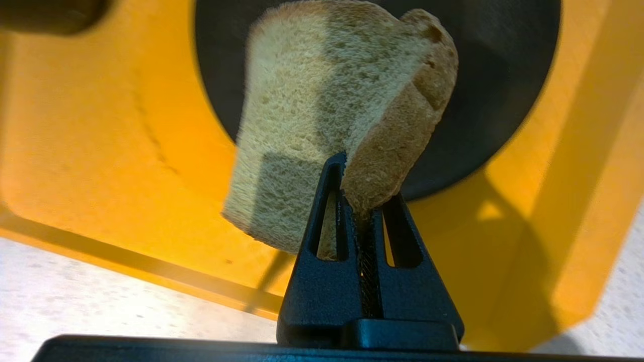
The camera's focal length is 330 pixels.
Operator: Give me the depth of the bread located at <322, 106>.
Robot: 0.126 m
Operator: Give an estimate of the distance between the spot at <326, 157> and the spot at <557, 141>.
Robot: 0.157 m
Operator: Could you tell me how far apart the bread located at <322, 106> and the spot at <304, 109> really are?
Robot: 0.008 m
